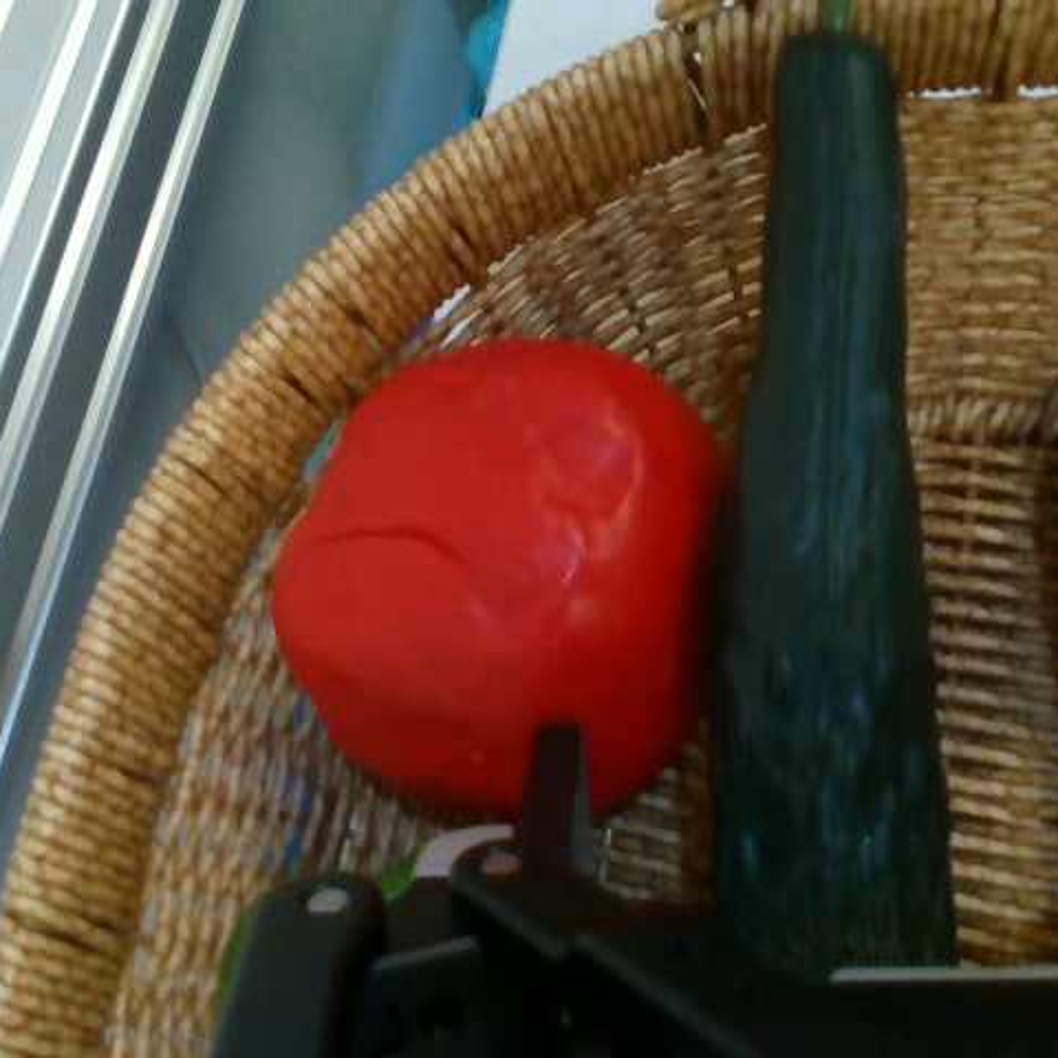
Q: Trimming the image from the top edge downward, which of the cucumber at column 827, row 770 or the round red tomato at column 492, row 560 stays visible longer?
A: The cucumber.
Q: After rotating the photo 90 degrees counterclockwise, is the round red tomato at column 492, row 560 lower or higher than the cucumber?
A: Lower.
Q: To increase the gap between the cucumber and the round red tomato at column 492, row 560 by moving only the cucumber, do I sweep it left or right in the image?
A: Right.
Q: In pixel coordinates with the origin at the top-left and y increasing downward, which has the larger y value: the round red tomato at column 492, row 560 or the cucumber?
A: The cucumber.
